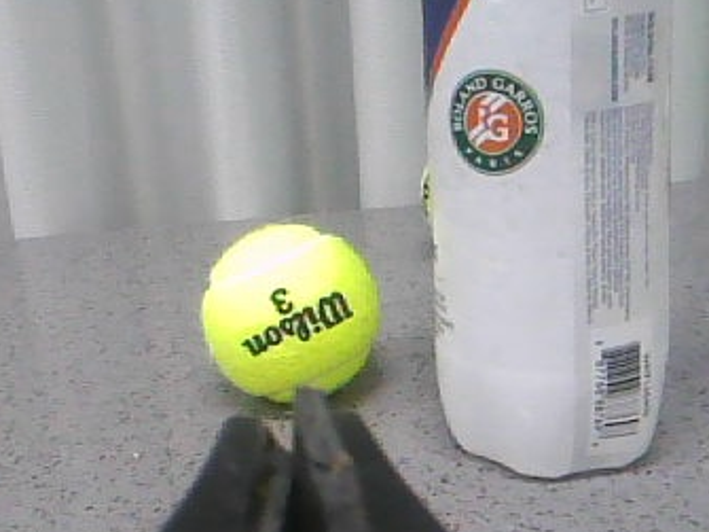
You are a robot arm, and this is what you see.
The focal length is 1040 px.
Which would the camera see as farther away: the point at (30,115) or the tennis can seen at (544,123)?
It's the point at (30,115).
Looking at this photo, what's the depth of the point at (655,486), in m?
The camera is 0.326 m from the point at (655,486).
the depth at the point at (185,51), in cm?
Around 64.2 cm.
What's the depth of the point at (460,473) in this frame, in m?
0.341 m, roughly.
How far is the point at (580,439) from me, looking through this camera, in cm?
Depth: 32.5 cm.
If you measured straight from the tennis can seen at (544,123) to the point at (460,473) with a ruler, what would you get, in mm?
Best guess: 119 mm.
